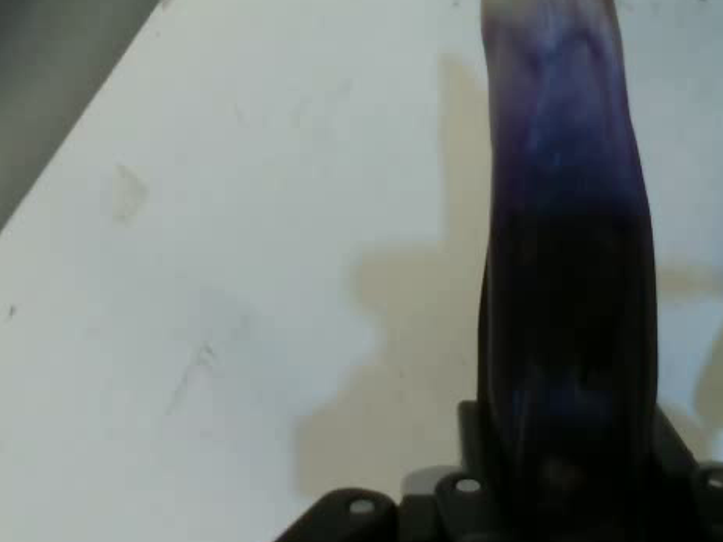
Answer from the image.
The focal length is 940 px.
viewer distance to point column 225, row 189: 15.1 inches.
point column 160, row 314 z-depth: 15.2 inches.
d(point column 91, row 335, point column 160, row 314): 1.3 inches.
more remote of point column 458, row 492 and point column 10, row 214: Point column 10, row 214.
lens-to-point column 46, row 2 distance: 16.5 inches.
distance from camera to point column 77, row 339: 15.6 inches.
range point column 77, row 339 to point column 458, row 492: 11.5 inches.
